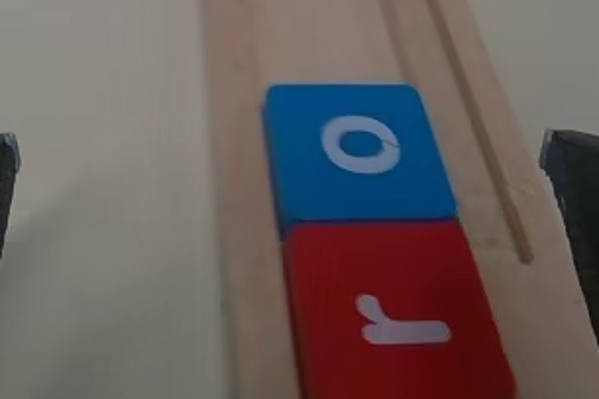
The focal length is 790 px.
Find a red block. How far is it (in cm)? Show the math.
Pixel: (397, 339)
Edge pixels: (296, 326), (492, 318)
Apparent size = sqrt((492 - 296)**2 + (326 - 318)**2) = 196 px
True size ~ 3.1 cm
Depth = focal length * true size / apparent size = 790 * 3.1 / 196 = 12.5 cm
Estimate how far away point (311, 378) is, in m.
0.114
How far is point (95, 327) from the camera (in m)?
0.125
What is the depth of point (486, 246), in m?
0.141
